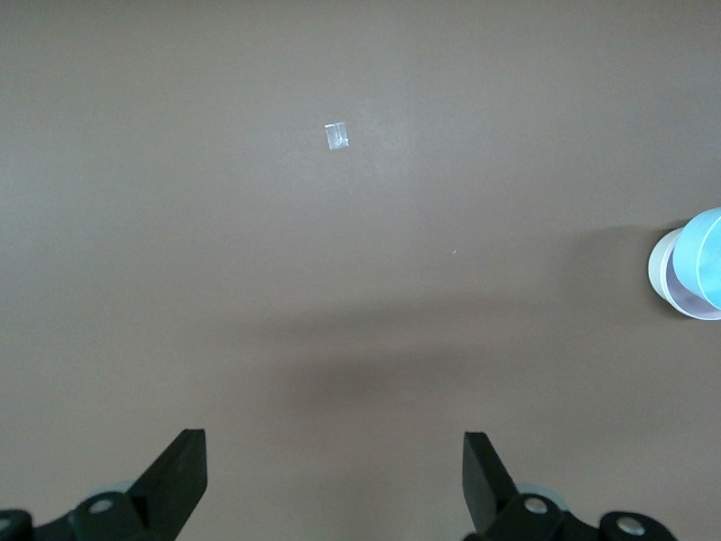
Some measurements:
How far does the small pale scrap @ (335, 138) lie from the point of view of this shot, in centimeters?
53.2 cm
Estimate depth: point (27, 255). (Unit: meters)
0.561 m
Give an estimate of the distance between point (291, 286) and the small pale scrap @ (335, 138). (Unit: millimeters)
193 mm
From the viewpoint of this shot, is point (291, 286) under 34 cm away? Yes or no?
no
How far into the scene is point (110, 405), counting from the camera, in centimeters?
59.0 cm
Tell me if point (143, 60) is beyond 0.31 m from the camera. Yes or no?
yes
